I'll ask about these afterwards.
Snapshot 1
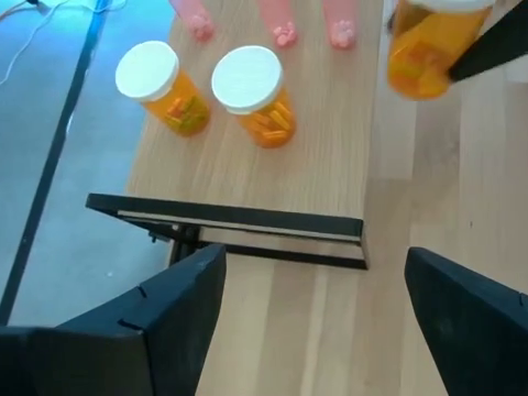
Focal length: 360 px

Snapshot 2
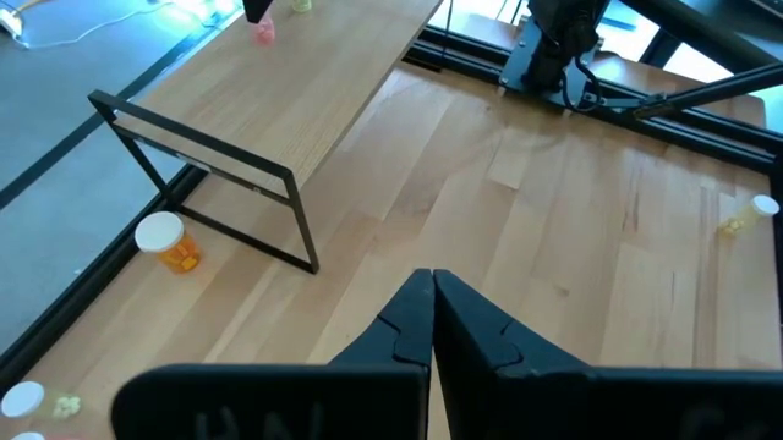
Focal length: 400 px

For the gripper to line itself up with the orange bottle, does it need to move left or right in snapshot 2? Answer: left
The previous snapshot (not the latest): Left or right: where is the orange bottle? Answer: right
